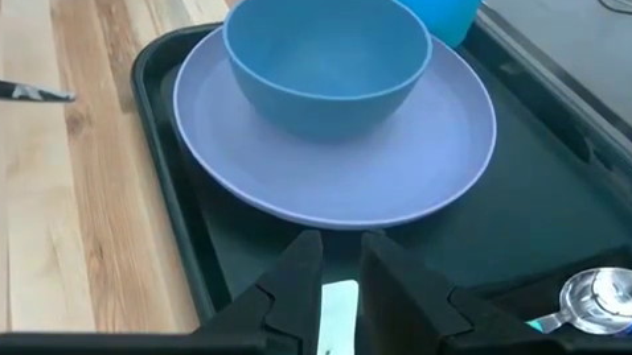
range to the spot at [402, 81] (cm): 33
the spot at [224, 94] range from camera (cm): 36
the spot at [3, 170] depth estimate (cm): 30
distance from the spot at [224, 94] to the spot at [402, 81] (cm): 15
nearer item, the spot at [505, 152] vs the spot at [489, 54]: spot at [505, 152]
d(the spot at [505, 152], the spot at [37, 318]) (cm): 36
distance from camera to the spot at [37, 318] (cm): 24
